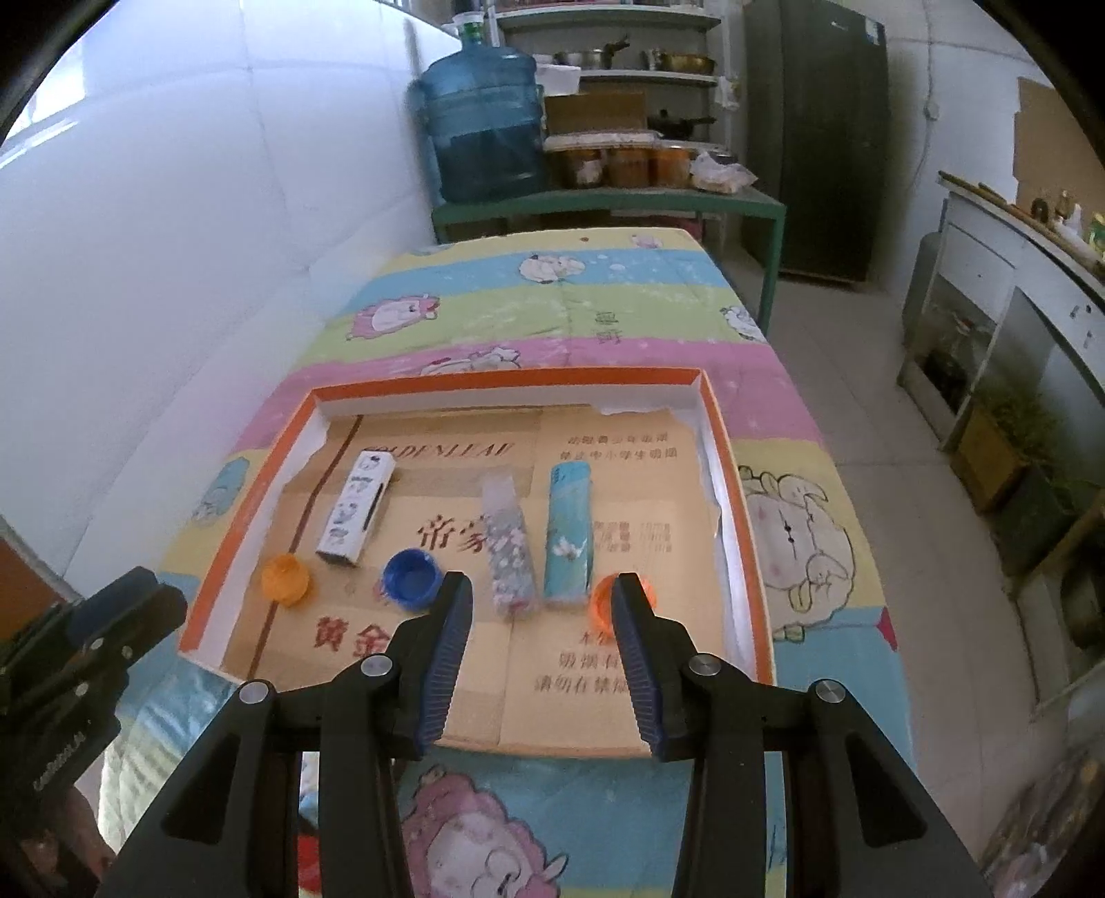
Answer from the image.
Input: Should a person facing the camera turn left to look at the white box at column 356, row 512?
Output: no
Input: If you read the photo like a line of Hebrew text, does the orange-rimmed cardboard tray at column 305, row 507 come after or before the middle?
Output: after
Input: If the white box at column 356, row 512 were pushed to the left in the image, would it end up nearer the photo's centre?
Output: no
